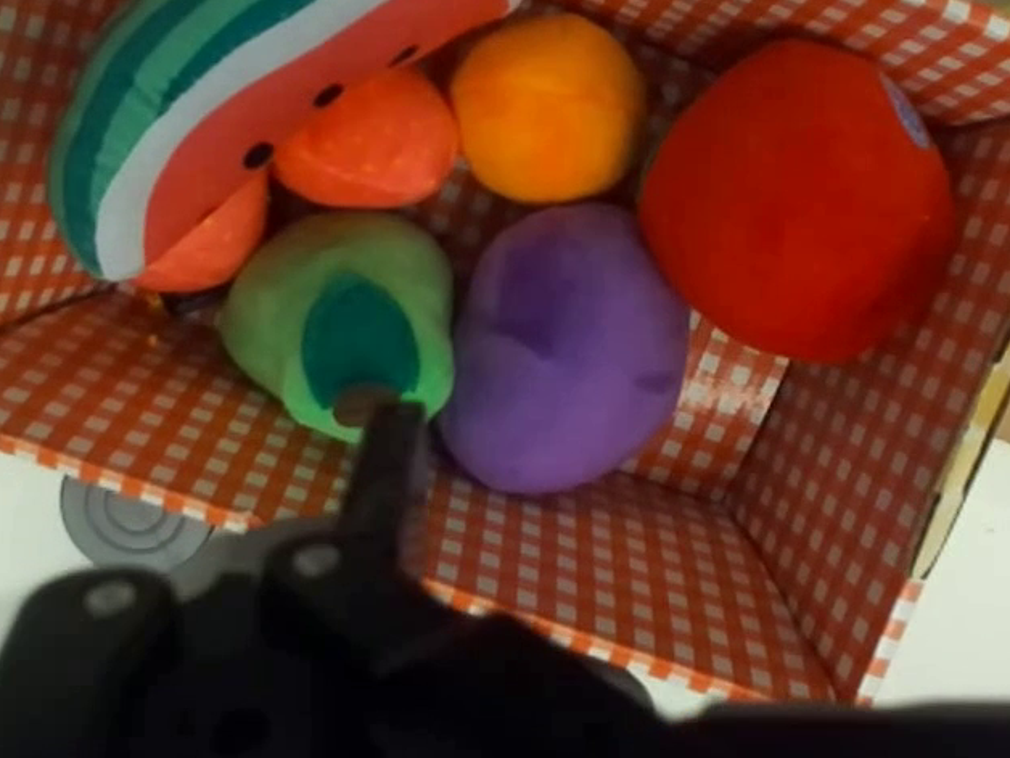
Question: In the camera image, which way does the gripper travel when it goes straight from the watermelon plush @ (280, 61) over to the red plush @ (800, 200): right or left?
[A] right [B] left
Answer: [A]

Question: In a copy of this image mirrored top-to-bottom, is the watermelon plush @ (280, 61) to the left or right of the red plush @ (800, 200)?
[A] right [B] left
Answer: [B]

